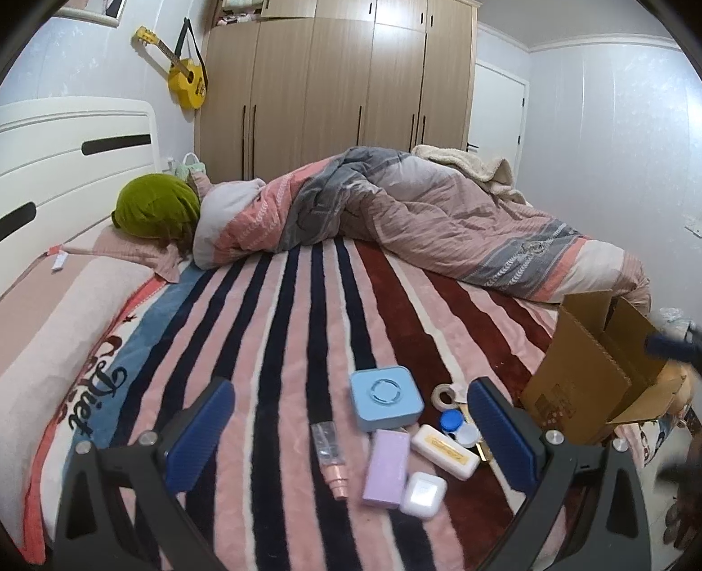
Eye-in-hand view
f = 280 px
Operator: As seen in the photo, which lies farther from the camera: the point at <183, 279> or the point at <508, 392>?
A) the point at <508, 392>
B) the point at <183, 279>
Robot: B
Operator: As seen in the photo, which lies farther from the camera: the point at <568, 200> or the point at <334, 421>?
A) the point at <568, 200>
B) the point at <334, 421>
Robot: A
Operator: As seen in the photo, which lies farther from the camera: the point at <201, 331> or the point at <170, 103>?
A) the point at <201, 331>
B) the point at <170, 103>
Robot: B
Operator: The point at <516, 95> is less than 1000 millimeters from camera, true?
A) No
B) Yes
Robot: A
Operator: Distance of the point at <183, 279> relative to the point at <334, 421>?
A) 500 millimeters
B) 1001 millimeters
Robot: A
